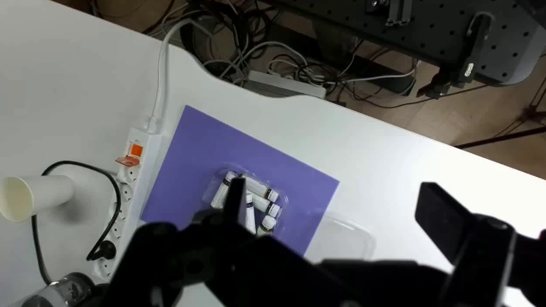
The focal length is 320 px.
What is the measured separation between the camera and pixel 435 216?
0.143 metres

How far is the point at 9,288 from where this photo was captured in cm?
76.5

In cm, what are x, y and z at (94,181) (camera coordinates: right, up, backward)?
(-38.1, -6.1, -68.3)

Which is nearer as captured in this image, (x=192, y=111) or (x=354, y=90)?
(x=192, y=111)

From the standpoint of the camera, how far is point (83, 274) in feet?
2.321

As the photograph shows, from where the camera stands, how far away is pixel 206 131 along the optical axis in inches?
24.18

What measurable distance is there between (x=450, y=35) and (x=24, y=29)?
0.842 metres

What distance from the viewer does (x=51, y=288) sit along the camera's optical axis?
645 millimetres

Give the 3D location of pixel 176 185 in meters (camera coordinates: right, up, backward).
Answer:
(-0.192, -0.063, -0.638)

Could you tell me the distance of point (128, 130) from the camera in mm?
654

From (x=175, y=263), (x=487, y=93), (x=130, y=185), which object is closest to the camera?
(x=175, y=263)

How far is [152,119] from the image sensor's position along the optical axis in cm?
61.5

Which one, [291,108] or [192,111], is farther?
[192,111]

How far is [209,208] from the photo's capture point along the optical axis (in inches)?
24.45

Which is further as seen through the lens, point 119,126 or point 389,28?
point 119,126

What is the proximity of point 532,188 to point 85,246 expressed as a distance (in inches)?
33.80

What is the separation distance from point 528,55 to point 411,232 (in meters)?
0.333

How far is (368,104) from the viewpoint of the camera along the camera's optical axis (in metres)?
1.285

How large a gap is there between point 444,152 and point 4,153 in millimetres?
917

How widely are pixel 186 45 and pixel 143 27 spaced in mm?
252

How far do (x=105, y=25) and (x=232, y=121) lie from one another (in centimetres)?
32.8

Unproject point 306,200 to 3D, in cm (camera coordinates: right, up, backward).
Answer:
(6.2, -8.5, -57.9)

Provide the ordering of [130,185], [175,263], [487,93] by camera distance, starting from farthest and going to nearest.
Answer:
[487,93] → [130,185] → [175,263]
